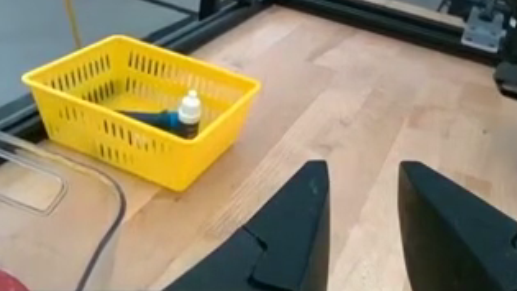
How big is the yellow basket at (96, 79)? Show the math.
Actual size ≈ 16.1 cm
Edge pixels: (40, 66), (232, 143)
Size in pixels = √((232 - 40)² + (143 - 66)²) = 207 px
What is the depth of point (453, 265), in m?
0.075
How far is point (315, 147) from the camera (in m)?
0.483
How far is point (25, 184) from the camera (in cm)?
38.2
